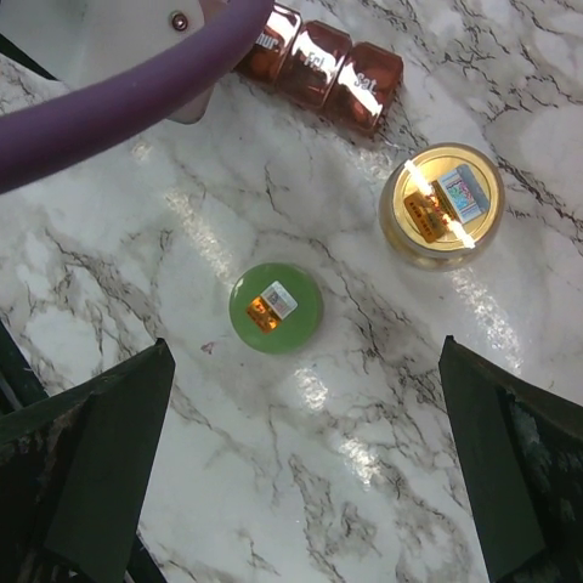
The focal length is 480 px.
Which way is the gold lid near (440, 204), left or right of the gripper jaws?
right
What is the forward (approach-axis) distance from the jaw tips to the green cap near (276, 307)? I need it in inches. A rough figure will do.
3
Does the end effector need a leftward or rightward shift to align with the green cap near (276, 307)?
left
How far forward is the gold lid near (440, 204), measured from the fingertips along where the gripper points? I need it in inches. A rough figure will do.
2
